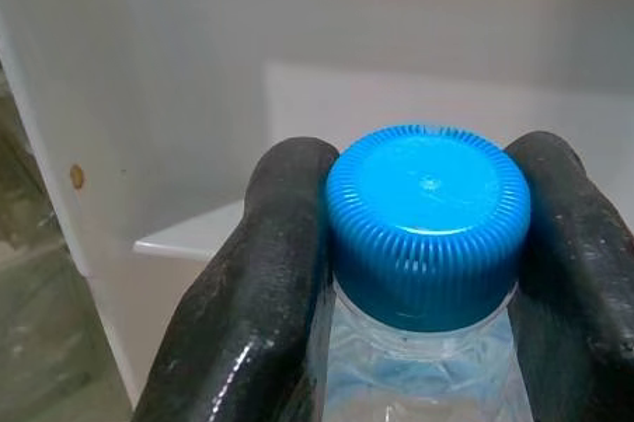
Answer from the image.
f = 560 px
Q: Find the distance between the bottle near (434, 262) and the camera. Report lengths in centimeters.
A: Somewhere near 7.1 cm.
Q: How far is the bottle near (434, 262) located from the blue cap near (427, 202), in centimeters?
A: Looks like 0.9 cm.
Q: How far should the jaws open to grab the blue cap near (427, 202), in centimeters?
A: Looks like 2.6 cm.
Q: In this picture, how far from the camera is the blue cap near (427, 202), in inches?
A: It's roughly 3.0 in from the lens.
